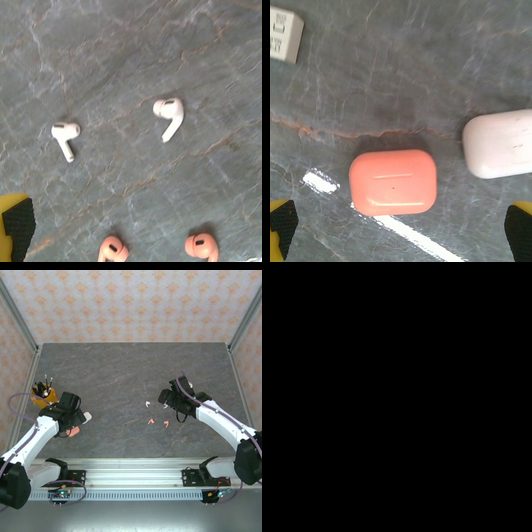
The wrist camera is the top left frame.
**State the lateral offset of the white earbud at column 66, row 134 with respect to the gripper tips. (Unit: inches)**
I need to move sideways to line up with the white earbud at column 66, row 134, and the move is 2.8 in to the left.

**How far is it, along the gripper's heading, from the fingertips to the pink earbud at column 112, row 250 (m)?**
The forward distance from the fingertips along the tool axis to the pink earbud at column 112, row 250 is 0.064 m.

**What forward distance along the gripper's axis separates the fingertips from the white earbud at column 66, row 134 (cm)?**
Counting only the direction the gripper points, the white earbud at column 66, row 134 is ahead of the jaw tips by 11.8 cm.

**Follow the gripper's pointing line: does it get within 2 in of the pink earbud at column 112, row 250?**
No.

